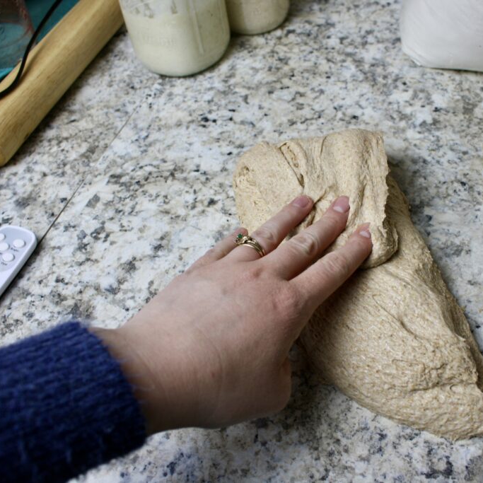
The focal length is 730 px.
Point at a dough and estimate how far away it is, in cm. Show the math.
Pixel: (382, 301)
Endpoints: (293, 141), (460, 438)
Size in the image = √((460 − 293)² + (438 − 141)²) = 341 px
Actual size ≈ 23.0 cm
Depth = focal length × actual size / size in the image = 730 × 23.0 / 341 = 49.2 cm
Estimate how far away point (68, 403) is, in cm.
35.4
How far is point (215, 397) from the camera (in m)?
0.406
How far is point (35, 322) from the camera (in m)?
0.554
